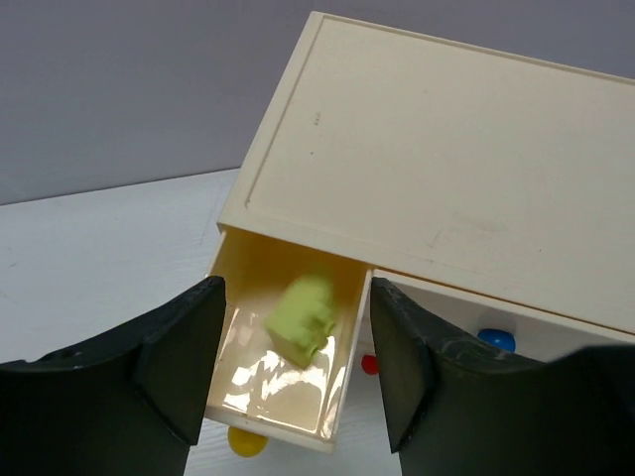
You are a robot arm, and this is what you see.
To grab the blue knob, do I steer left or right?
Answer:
The blue knob is positioned to the gripper's right.
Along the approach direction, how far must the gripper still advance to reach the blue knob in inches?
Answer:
The forward offset of the blue knob from the gripper's fingertips along the gripper's axis is 0.3 in.
